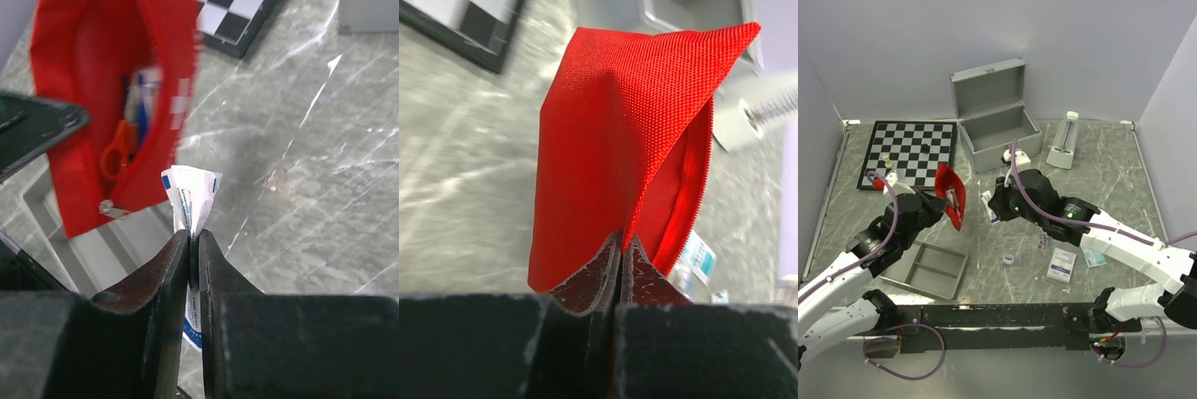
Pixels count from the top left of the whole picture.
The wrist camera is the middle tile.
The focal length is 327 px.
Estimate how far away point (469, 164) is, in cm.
29.9
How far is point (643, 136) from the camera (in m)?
0.12
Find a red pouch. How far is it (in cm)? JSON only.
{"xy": [608, 149], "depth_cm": 14.1}
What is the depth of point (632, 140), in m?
0.12
